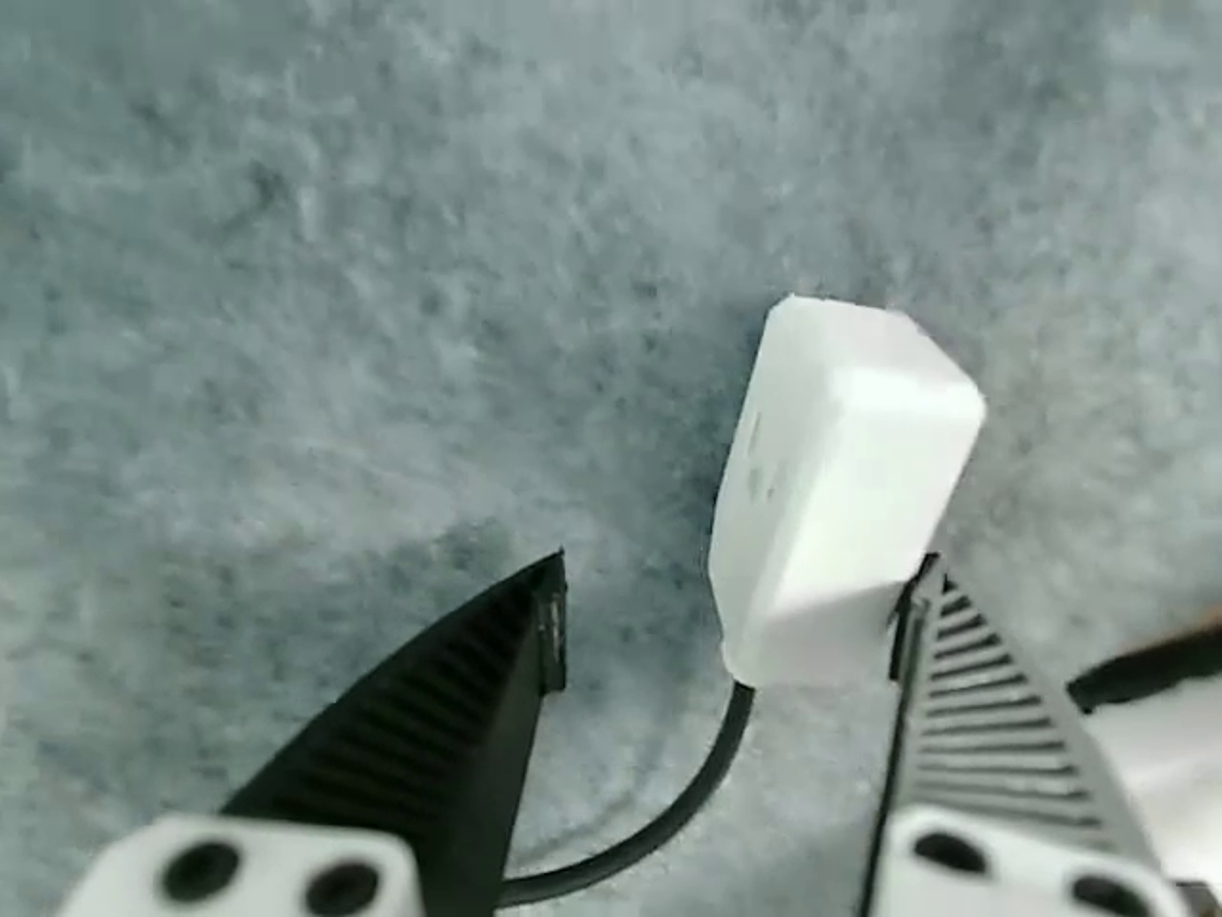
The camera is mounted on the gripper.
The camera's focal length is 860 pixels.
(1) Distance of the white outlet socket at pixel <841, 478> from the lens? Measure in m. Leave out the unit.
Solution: 0.102
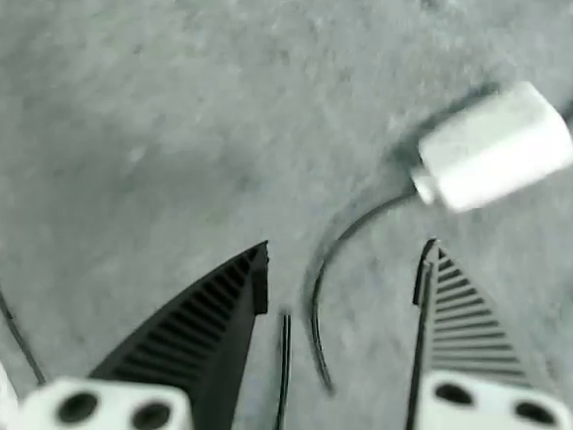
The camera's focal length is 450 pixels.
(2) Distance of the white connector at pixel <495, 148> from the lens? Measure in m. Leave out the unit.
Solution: 0.183
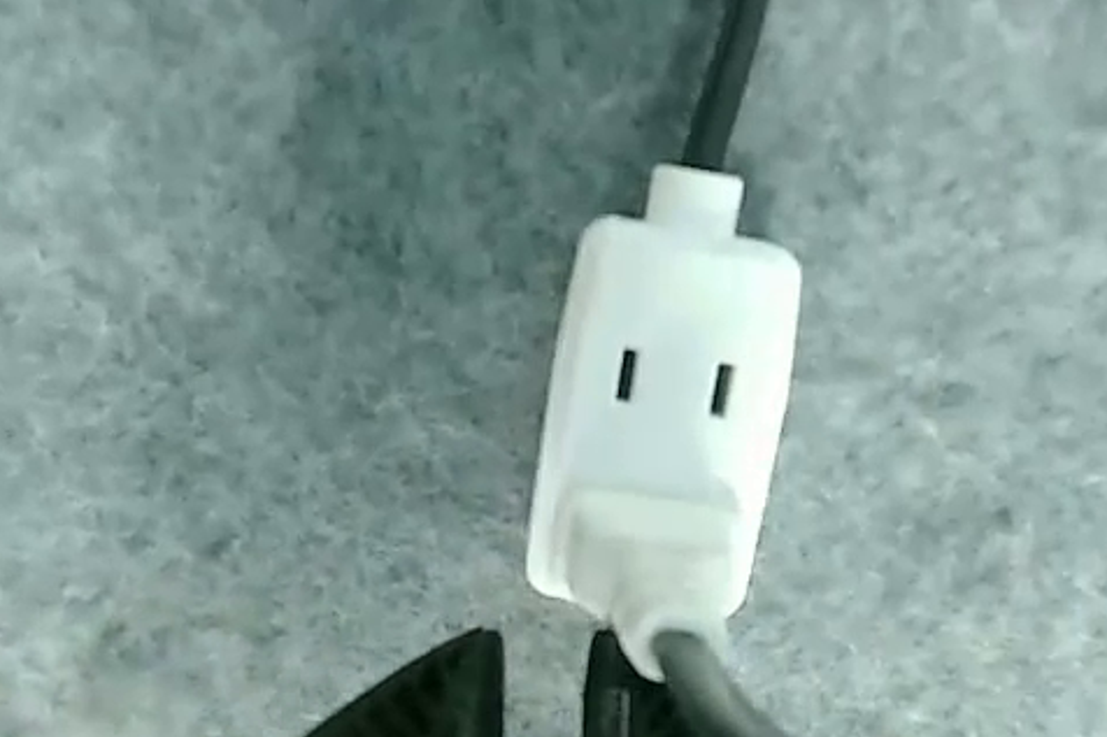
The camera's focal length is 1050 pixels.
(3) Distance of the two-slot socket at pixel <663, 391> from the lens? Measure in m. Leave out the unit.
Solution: 0.128
